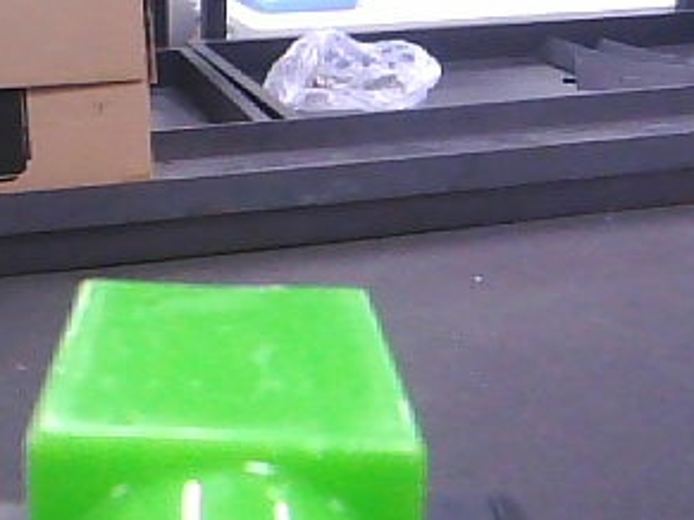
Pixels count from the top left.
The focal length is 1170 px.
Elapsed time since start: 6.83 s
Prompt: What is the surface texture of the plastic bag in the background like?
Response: crinkled and wrinkled

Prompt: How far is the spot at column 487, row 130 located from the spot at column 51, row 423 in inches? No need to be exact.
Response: Around 48 inches, point to point.

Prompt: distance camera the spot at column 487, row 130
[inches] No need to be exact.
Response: I'd say 50 inches.

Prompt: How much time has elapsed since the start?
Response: The elapsed time since the start is 6.83 s.

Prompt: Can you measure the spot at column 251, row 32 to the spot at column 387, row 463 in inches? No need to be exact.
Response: They're about 77 inches apart.

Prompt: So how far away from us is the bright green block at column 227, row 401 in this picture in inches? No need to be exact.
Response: Depth: 4 inches.

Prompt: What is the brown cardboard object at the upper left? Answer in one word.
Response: Box

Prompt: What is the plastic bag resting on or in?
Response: The plastic bag is resting in a dark, shallow tray-like frame.

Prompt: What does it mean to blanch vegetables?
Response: boil briefly, then chill in ice water

